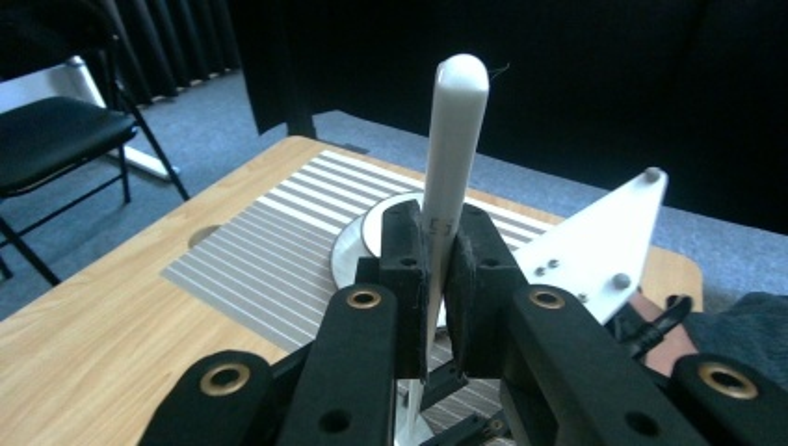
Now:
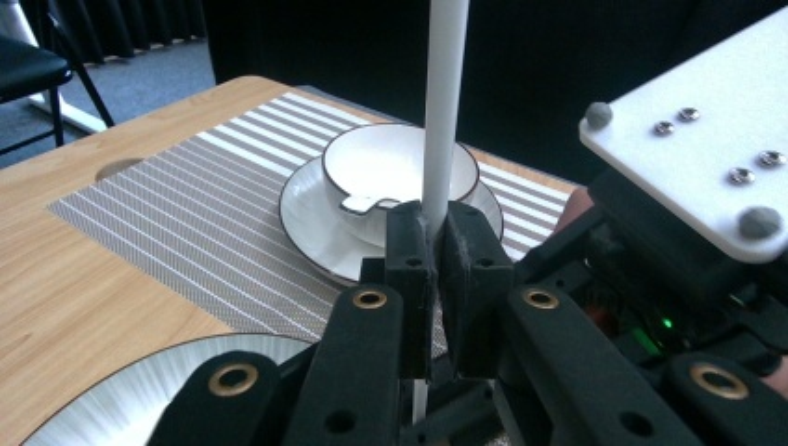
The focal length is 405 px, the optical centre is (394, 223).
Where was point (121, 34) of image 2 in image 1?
[166, 76]
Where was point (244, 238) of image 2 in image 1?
[305, 290]
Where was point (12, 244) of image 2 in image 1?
[143, 305]
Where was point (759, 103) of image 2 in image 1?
[604, 256]
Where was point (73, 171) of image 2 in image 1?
[171, 241]
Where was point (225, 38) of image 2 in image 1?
[260, 77]
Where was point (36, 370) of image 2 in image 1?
hidden
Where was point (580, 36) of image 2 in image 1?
[591, 50]
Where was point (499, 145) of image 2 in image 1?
[520, 156]
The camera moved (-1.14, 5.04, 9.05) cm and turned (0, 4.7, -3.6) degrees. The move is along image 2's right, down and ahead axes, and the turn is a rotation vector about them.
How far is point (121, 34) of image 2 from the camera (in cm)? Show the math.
Match in image 1: (166, 76)
Lens distortion: small
Without the rotation = (166, 76) rotated by (0, -4.7, 3.6) degrees = (130, 53)
Shift in y = 53 − 34 = 19 px
Pixels from centre = 53 − 223 = -170 px
Depth = (focal length × move down − pixels from centre × move ahead) ÷ shift = (405 × 5.04 − (-170) × 9.05) ÷ 19 = (2041.2 − (-1538.5)) ÷ 19 = 3579.7 ÷ 19 = 188.4 cm
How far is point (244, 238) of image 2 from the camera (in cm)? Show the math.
Match in image 1: (305, 290)
Lens distortion: small
Without the rotation = (305, 290) rotated by (0, -4.7, 3.6) degrees = (265, 285)
Shift in y = 285 − 238 = 47 px
Pixels from centre = 285 − 223 = 62 px
Depth = (focal length × move down − pixels from centre × move ahead) ÷ shift = (405 × 5.04 − 62 × 9.05) ÷ 47 = (2041.2 − 561.1) ÷ 47 = 1480.1 ÷ 47 = 31.5 cm
